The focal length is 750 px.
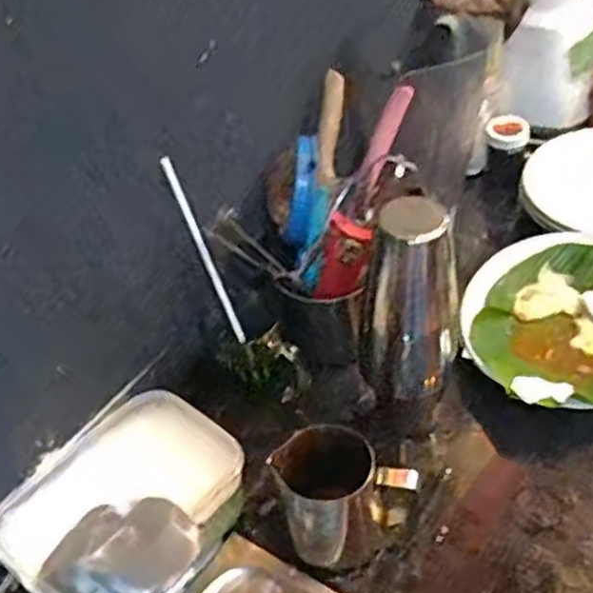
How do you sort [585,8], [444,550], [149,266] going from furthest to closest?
[585,8] > [149,266] > [444,550]

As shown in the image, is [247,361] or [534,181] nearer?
[247,361]

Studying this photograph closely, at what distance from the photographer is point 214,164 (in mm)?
768

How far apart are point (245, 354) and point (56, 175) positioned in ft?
0.768

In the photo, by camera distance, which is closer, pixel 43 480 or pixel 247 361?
pixel 43 480

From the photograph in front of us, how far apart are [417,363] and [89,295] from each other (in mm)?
307

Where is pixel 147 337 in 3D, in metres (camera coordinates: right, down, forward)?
(-0.142, 0.042, 0.735)

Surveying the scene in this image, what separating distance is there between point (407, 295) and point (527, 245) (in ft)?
0.948

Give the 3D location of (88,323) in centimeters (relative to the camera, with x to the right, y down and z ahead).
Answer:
(-19.2, 2.8, 72.2)

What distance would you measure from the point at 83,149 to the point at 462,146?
465 millimetres

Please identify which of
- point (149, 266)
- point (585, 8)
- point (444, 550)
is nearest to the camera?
point (444, 550)

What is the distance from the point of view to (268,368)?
0.763m

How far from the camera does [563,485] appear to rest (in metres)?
0.676

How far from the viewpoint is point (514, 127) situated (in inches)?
38.34

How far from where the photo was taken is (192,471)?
663 mm

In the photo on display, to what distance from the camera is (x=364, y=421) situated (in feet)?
2.484

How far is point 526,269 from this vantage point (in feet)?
2.693

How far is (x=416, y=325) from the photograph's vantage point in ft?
2.133

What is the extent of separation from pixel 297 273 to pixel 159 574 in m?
0.351

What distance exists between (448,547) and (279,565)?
0.153m

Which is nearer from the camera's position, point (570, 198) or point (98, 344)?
point (98, 344)

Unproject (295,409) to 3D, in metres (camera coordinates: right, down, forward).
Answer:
(-0.001, 0.119, 0.777)

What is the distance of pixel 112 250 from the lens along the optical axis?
2.322ft
